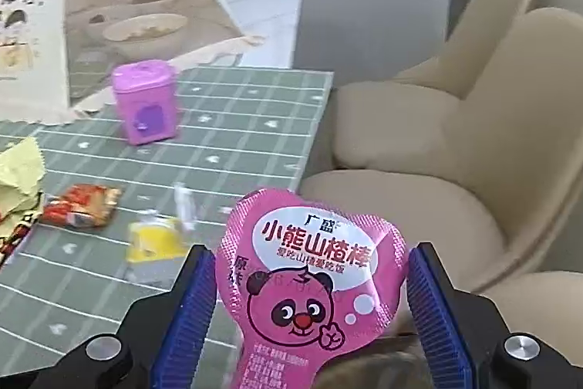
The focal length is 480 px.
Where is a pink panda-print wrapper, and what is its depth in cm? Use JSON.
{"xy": [308, 279], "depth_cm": 11.7}
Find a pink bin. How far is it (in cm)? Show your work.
Position in the image: (145, 87)
Edge pixels: (117, 108), (175, 95)
Span in the image = √((175 − 117)² + (108 − 95)²) = 59 px
True span ≈ 7.6 cm
Distance = focal length × true span ÷ span in the image = 480 × 7.6 ÷ 59 = 61.8 cm
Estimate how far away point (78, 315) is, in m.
0.365
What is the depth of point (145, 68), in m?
0.598
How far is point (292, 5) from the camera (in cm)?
120.7
